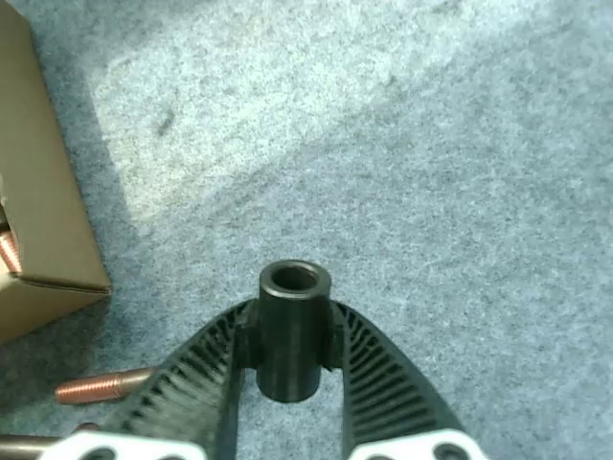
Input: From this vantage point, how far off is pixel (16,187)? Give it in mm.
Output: Its depth is about 151 mm.
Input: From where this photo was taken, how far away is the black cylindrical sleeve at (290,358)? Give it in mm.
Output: I'd say 117 mm.
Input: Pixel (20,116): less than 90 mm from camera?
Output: no
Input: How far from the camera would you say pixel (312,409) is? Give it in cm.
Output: About 16.4 cm from the camera.
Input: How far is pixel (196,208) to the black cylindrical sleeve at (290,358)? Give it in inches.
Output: roughly 3.7 in
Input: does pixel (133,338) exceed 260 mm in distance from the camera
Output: no
